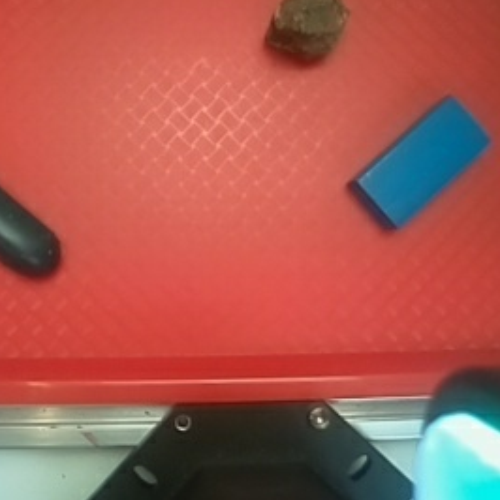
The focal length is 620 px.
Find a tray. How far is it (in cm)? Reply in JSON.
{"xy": [194, 328], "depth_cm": 28.0}
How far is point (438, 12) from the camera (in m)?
0.293
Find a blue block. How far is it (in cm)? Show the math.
Position in the image: (421, 162)
Opposite edges: (370, 211), (474, 116)
Size in pixels = sqrt((474 - 370)**2 + (211 - 116)**2) = 141 px
Actual size ~ 6.5 cm
Depth = focal length * actual size / size in pixels = 620 * 6.5 / 141 = 28.6 cm
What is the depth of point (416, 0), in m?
0.293
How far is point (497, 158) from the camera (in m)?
0.290
